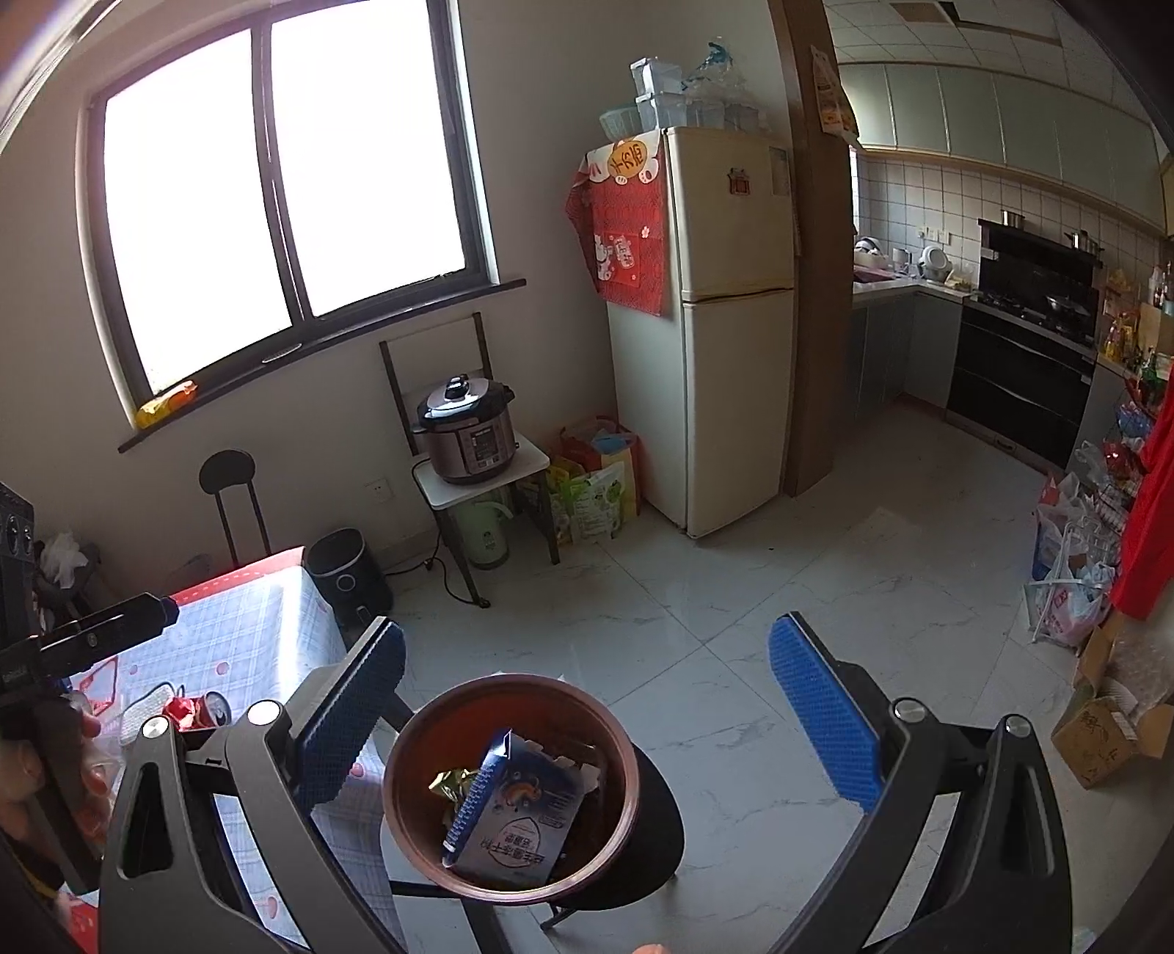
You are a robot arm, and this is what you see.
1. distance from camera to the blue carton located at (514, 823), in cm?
37.0cm
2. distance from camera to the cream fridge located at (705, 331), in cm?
121.2cm
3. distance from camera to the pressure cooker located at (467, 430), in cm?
123.0cm
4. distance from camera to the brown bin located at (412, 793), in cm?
38.1cm
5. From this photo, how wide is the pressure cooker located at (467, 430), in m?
0.262m
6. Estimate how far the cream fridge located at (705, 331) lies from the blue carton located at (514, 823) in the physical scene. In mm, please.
1233mm
